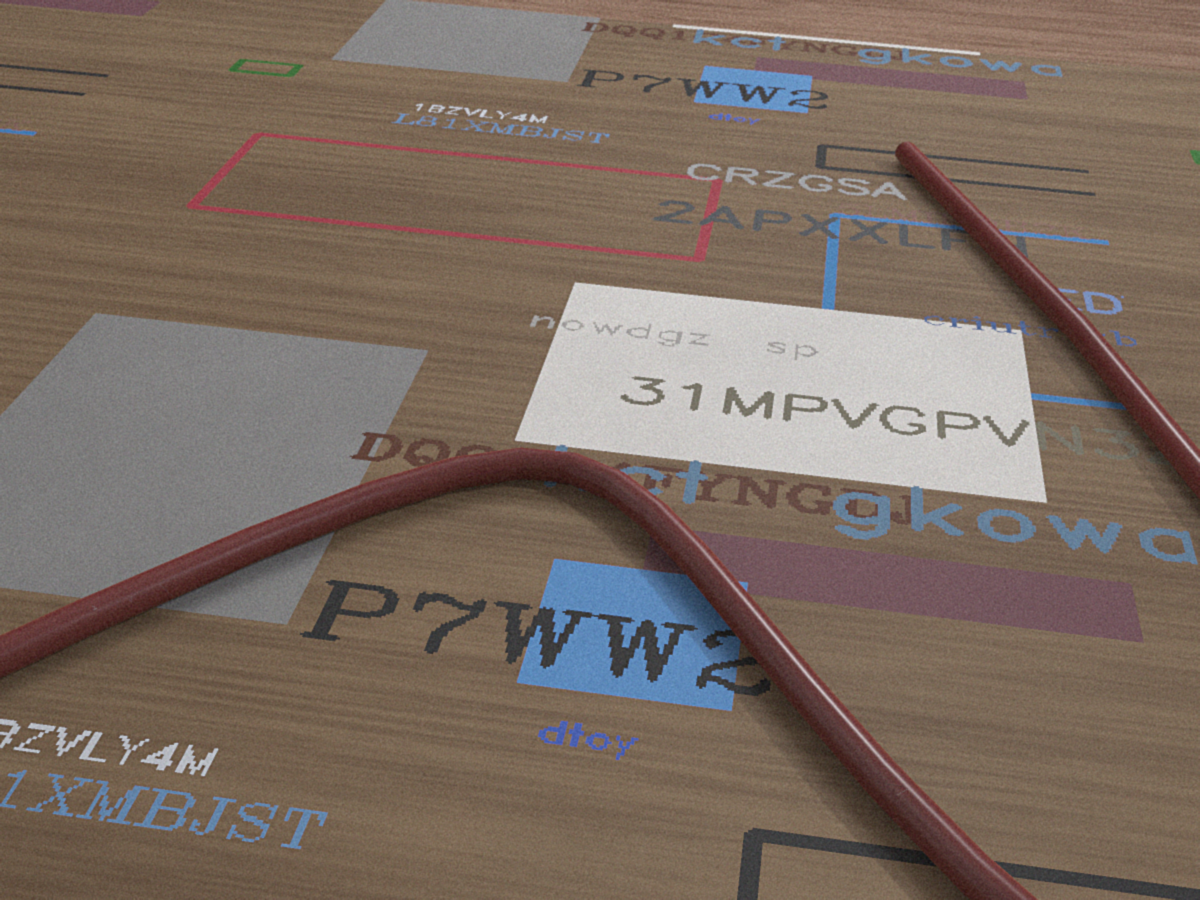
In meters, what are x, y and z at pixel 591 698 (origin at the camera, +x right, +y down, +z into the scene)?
(-0.001, 0.042, 0.295)

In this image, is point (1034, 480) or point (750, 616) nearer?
point (750, 616)

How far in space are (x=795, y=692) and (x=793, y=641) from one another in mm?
22

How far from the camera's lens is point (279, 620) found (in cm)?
31.0

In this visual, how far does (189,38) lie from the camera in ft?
1.959

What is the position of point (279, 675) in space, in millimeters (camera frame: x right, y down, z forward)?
(-55, 39, 296)

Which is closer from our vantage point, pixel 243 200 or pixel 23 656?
pixel 23 656

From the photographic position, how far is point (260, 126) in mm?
526

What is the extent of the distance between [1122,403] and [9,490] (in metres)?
0.242

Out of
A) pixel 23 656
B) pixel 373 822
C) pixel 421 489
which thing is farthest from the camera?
pixel 421 489

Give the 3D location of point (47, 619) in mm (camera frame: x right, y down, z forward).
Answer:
(-95, 29, 296)

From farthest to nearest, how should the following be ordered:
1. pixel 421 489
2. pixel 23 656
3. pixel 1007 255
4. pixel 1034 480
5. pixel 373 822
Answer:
pixel 1007 255, pixel 1034 480, pixel 421 489, pixel 23 656, pixel 373 822

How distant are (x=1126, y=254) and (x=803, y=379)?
0.418ft

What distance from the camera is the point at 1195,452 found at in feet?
1.202

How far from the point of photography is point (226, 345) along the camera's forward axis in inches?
15.78

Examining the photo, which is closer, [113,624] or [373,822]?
[373,822]

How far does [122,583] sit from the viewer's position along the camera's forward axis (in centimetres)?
30.6

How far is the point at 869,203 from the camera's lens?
497 millimetres

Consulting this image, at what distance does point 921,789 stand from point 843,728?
0.017 metres

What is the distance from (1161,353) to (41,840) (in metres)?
0.286

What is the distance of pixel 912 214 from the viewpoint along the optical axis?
0.491 m

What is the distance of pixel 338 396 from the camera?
382 mm
